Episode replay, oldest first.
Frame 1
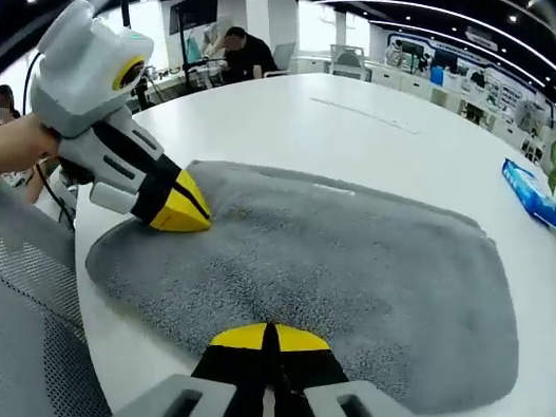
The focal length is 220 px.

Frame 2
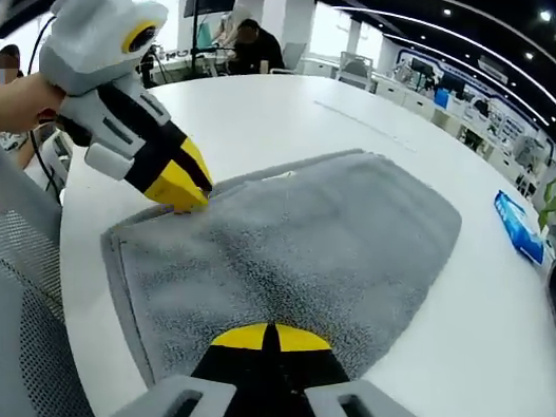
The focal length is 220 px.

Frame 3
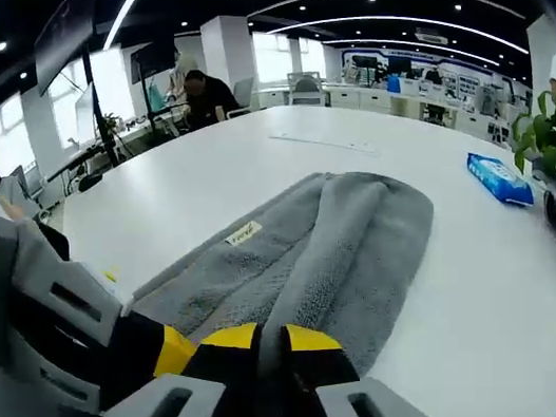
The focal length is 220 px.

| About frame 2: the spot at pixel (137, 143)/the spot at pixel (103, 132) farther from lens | The spot at pixel (137, 143). |
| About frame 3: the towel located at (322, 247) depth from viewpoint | 165mm. |
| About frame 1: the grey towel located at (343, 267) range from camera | 138mm. |
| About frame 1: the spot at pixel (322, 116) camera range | 422mm. |
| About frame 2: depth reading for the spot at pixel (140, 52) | 102mm. |
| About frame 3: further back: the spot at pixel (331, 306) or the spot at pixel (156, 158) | The spot at pixel (156, 158). |
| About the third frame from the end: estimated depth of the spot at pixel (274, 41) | 3240mm. |
